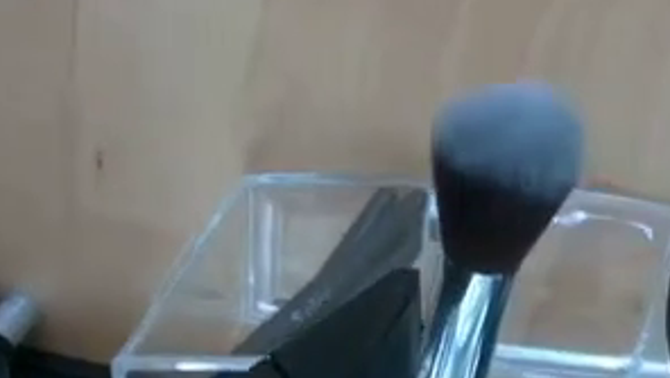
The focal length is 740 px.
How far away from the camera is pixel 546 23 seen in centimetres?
17.6

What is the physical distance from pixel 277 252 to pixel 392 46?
72 millimetres

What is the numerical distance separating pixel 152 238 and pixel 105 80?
0.161ft

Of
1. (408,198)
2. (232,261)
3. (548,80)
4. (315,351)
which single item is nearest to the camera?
(315,351)

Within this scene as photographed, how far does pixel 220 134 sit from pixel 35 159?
0.054 meters

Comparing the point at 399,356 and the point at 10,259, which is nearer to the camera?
the point at 399,356

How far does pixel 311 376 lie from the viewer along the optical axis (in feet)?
0.232

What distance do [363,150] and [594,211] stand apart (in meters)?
0.066

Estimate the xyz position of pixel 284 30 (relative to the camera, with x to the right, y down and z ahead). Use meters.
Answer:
(-0.012, -0.040, 0.190)

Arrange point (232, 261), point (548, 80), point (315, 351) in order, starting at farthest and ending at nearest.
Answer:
point (232, 261)
point (548, 80)
point (315, 351)

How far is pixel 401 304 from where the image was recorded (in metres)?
0.092

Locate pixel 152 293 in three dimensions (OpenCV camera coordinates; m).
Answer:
(-0.054, 0.032, 0.237)

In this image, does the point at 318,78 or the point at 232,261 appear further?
the point at 232,261

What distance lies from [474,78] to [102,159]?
10.6 cm

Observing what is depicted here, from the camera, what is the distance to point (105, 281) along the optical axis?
237 millimetres

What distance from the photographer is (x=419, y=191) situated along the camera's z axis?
0.203m

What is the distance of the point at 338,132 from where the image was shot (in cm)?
20.0

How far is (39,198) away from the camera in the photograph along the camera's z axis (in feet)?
0.743

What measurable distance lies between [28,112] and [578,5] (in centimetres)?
14.9

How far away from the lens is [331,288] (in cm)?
21.1

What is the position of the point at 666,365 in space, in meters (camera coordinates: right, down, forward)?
(0.103, 0.055, 0.215)

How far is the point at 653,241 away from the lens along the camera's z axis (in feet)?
0.650
